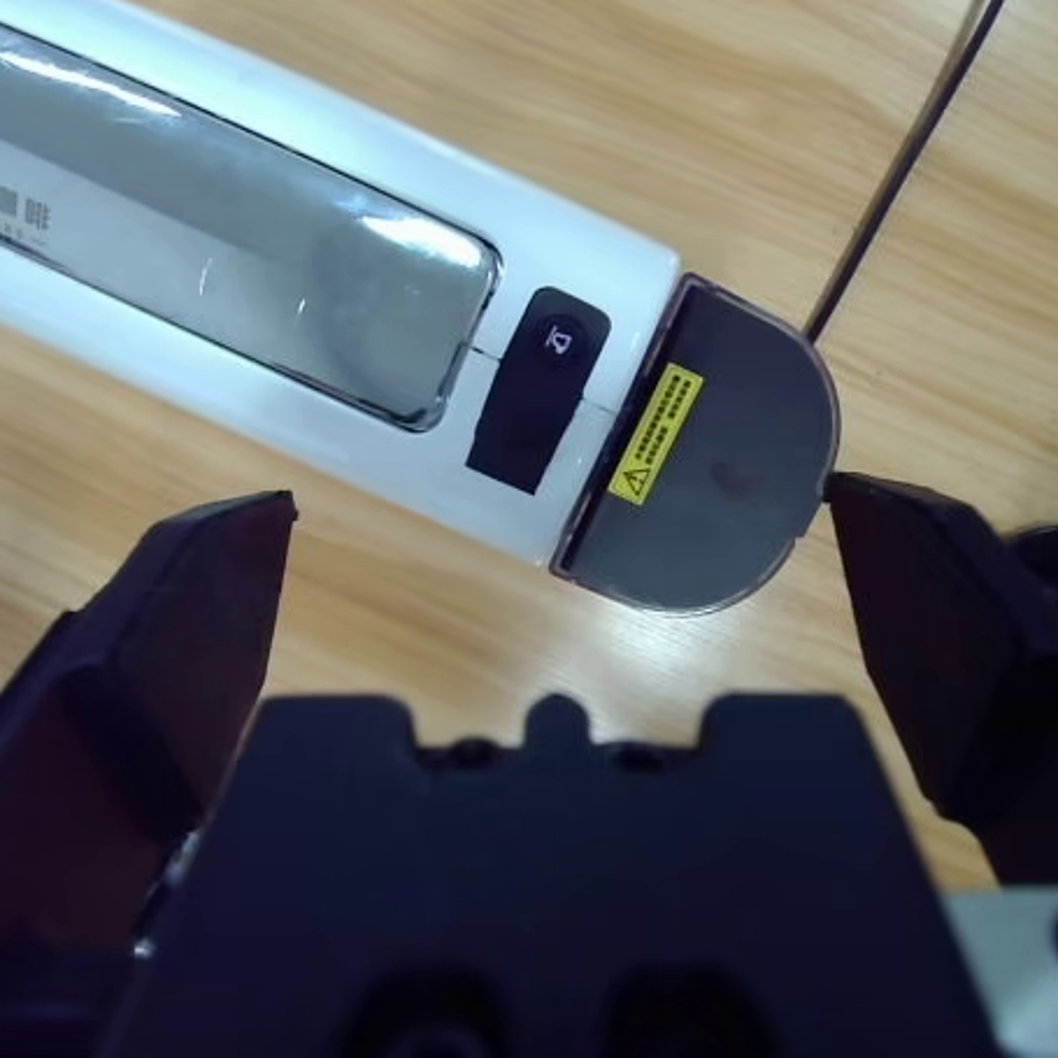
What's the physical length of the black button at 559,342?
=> ~47 mm
